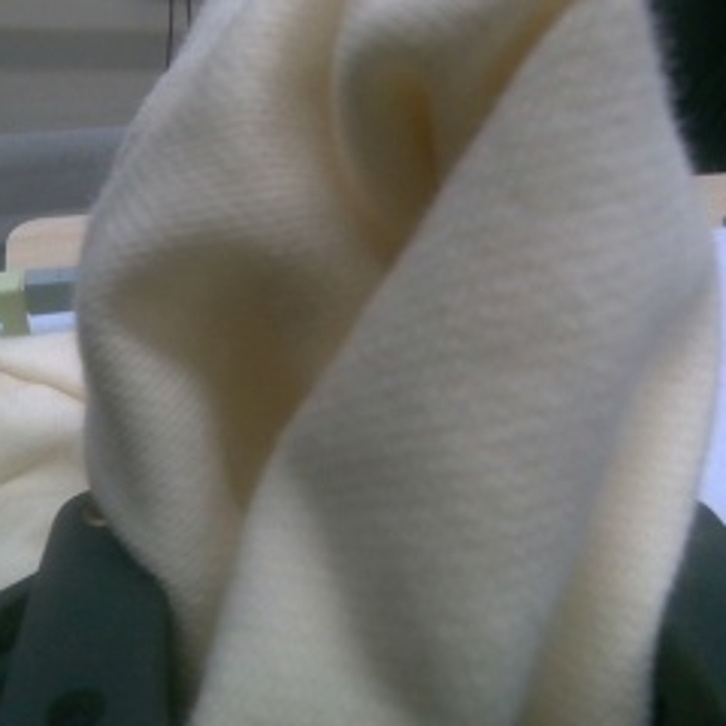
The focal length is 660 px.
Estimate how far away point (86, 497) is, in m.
0.08
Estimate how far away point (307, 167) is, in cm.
6.2
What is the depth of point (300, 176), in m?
0.06
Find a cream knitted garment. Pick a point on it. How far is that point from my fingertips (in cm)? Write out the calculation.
Where the fingertips would meet: pixel (340, 407), depth ~ 11.4 cm
Cream knitted garment: pixel (397, 297), depth ~ 5.3 cm
Forward = object depth - fingertip depth = 5.3 - 11.4 = -6.1 cm
Right of the fingertips ~ -0.1 cm
Down from the fingertips ~ -1.3 cm
Distance = sqrt(forward**2 + right**2 + down**2) = sqrt((-6.1)**2 + (-0.1)**2 + (-1.3)**2) = 6.2 cm
